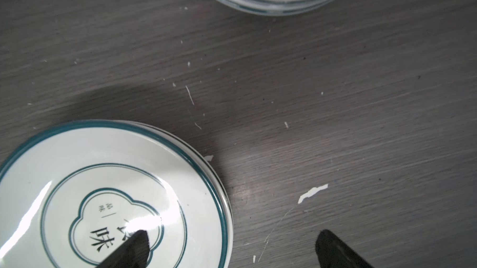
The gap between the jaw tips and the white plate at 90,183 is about 11.5cm.
